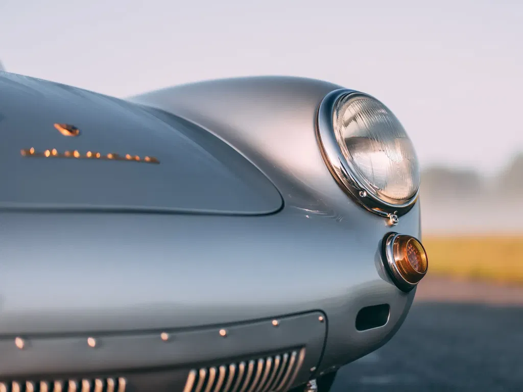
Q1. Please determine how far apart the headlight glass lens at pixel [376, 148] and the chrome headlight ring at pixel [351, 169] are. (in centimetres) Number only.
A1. 5.2

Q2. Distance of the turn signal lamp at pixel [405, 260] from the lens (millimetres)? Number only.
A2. 1271

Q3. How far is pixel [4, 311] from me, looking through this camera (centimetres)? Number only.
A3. 99.9

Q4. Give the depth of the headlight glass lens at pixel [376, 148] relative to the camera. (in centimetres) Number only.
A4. 132.8

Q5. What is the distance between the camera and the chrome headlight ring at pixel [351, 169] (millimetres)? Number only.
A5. 1309

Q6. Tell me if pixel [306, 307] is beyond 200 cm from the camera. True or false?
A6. false

